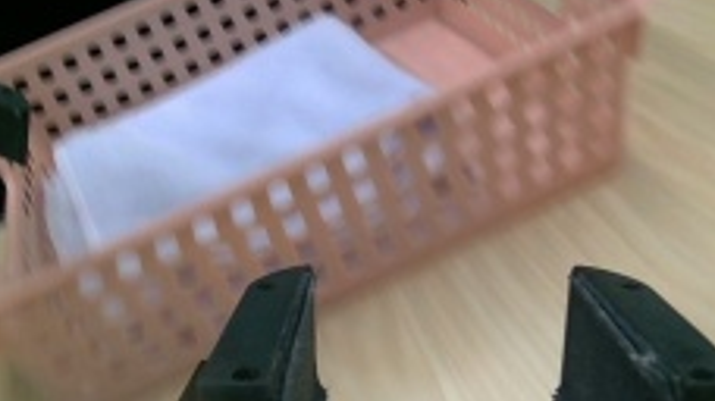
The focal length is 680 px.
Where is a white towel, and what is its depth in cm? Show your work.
Position in the image: (315, 83)
Edge pixels: (48, 206), (378, 54)
Apparent span = √((378 - 48)² + (206 - 54)²) = 363 px
Actual span ≈ 19.6 cm
Depth = focal length · actual span / apparent span = 680 · 19.6 / 363 = 36.7 cm
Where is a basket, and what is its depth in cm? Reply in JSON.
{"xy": [101, 321], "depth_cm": 25.5}
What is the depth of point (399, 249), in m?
0.287
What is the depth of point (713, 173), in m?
0.292
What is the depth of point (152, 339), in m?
0.270
